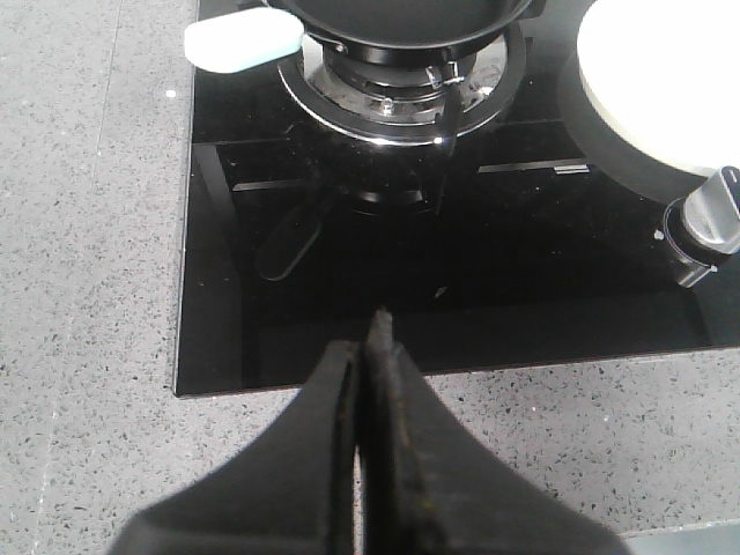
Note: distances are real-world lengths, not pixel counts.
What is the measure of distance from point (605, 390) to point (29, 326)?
12.35 inches

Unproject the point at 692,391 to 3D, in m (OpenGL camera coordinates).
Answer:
(0.171, -0.074, -0.305)

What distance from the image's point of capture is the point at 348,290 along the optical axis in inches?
12.84

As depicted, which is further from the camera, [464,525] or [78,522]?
[78,522]

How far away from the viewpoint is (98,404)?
0.962ft

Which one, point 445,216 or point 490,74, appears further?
point 490,74

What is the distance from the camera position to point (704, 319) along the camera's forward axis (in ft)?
1.057

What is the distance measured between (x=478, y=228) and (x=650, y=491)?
6.49 inches

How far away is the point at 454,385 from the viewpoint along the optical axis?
302 mm

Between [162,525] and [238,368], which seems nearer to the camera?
[162,525]

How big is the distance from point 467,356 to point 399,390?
0.221m

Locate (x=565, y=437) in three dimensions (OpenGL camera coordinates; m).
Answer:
(0.100, -0.095, -0.291)

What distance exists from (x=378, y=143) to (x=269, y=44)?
0.120m

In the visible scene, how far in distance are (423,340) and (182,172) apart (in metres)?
0.189

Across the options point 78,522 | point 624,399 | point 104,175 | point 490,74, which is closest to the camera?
point 78,522

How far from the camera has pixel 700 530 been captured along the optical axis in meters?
0.271

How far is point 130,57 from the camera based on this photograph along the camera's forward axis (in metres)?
0.417

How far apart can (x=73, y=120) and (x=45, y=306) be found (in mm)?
138

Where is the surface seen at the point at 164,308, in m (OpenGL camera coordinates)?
(-0.116, -0.032, -0.321)

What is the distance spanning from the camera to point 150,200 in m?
0.355

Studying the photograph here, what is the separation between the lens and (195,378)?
0.299m

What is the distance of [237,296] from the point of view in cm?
32.2

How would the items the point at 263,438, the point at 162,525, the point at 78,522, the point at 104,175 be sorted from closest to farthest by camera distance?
the point at 162,525 → the point at 263,438 → the point at 78,522 → the point at 104,175
